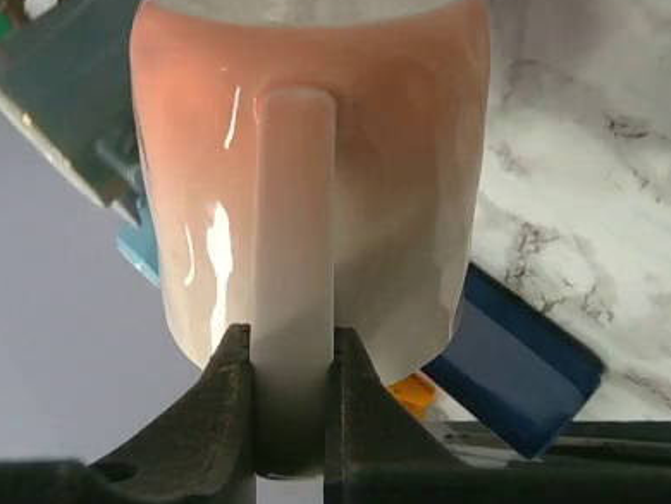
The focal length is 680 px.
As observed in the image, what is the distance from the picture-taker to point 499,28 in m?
0.205

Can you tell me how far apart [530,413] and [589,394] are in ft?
0.468

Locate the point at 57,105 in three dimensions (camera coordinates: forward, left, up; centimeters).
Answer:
(27.1, 11.2, 5.9)

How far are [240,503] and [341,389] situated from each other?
2.5 cm

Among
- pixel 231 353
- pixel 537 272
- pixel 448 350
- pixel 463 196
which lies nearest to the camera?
pixel 231 353

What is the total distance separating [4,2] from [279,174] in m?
0.286

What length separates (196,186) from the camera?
0.459 ft

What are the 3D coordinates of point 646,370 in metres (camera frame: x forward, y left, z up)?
(0.301, -0.139, -0.053)

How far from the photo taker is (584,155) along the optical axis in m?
0.221

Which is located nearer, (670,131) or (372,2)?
(372,2)

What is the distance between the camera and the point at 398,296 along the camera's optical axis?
159 mm

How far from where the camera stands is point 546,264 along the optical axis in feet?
0.967

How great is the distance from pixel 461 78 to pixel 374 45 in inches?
0.91

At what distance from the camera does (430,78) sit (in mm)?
132

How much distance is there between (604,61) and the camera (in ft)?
0.605

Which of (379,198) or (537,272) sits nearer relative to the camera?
(379,198)

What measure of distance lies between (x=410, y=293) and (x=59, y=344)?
731 mm

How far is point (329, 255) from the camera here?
0.385 feet

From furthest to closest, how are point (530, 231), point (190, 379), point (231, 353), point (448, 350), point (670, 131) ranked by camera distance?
point (190, 379) → point (448, 350) → point (530, 231) → point (670, 131) → point (231, 353)

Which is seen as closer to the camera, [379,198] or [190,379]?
[379,198]

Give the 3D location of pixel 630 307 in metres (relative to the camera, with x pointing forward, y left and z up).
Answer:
(0.271, -0.119, -0.022)

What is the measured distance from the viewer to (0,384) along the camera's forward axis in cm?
78.0

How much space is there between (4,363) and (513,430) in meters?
0.595
